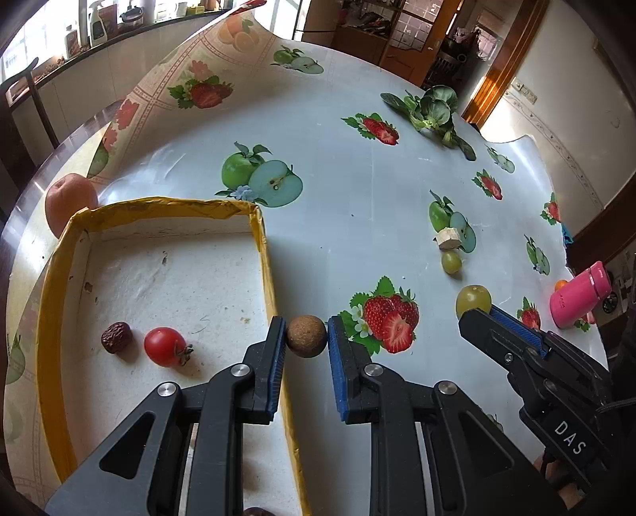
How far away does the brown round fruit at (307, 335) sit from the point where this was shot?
11.2 cm
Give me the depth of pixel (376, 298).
22.2 cm
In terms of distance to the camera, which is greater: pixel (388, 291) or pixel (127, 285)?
Pixel (388, 291)
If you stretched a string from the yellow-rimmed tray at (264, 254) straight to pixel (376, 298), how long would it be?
11.4 cm
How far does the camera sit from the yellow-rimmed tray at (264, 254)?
17.6 cm
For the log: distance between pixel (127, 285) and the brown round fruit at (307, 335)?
17.1 cm
